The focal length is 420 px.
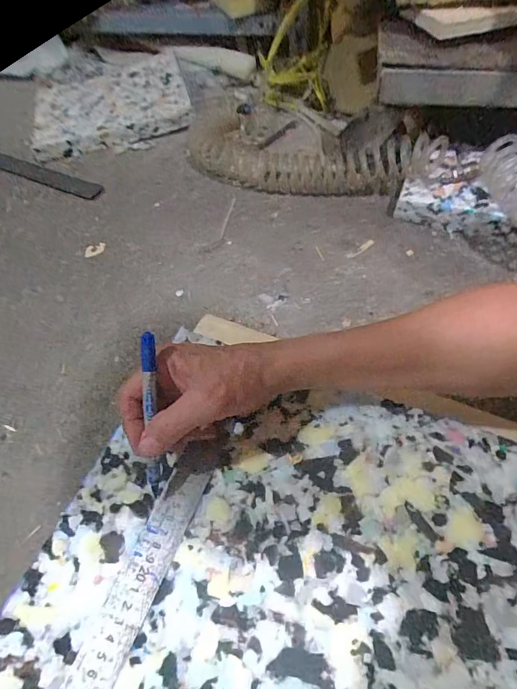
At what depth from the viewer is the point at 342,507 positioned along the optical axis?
311 mm

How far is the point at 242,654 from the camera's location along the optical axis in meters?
0.265

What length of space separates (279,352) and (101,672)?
239mm

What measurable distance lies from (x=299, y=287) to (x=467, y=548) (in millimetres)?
357

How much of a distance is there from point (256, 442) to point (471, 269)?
1.317ft

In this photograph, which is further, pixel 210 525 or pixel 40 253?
pixel 40 253

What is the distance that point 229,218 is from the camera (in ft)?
2.106

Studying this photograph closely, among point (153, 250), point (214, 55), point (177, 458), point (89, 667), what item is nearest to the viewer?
point (89, 667)

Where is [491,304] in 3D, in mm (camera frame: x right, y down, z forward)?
(161, -28, 286)

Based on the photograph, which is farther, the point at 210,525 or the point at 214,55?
the point at 214,55

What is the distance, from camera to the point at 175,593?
0.287 meters

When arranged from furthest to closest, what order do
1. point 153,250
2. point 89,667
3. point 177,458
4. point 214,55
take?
point 214,55, point 153,250, point 177,458, point 89,667

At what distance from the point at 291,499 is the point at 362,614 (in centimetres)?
8.5

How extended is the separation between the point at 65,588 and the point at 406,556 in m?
0.239

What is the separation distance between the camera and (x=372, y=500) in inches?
12.31

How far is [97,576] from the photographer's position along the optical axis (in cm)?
29.4

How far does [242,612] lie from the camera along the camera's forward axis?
27.8 cm

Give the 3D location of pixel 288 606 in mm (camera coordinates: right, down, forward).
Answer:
(20, 176, 278)

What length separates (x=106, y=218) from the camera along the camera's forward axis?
0.650 meters

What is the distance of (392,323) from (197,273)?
343mm

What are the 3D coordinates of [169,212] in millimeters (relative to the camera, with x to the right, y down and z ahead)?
(-142, -211, 661)

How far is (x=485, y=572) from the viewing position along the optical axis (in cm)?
28.2

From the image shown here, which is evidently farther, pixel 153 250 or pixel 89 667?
pixel 153 250
